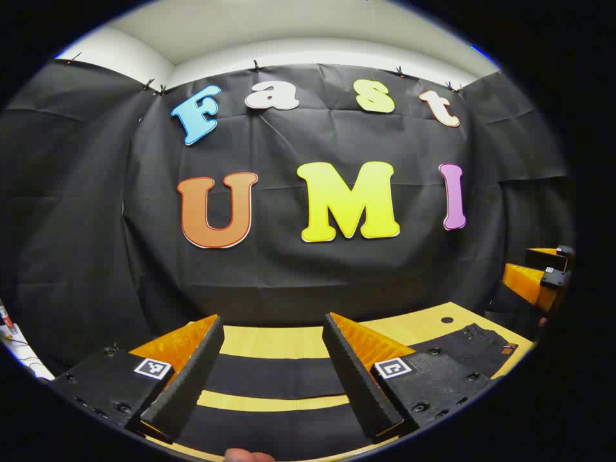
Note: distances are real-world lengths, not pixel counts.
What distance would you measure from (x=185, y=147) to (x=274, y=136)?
11.15 inches

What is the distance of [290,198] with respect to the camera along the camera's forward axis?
0.500 m

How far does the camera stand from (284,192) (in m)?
0.499

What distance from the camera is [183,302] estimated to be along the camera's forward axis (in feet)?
1.645

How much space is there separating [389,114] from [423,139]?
5.42 inches

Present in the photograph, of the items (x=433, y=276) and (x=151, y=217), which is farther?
(x=433, y=276)

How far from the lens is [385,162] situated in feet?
1.691

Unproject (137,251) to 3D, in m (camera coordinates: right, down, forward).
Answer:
(-0.528, 0.070, 0.478)

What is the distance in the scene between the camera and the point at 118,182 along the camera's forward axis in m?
0.443

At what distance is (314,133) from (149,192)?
52.1cm

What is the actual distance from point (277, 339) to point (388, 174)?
544 millimetres

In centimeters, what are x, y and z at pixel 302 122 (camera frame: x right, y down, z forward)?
(-0.4, -34.7, 50.5)

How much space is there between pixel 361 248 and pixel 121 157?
82.4 cm

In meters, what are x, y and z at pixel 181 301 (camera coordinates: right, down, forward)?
(-0.376, 0.244, 0.500)

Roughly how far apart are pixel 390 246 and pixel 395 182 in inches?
7.69

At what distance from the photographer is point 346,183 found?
1.656ft

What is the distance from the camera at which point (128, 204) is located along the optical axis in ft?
1.515

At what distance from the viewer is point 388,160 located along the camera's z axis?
51.7cm

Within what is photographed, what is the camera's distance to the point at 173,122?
1.616ft
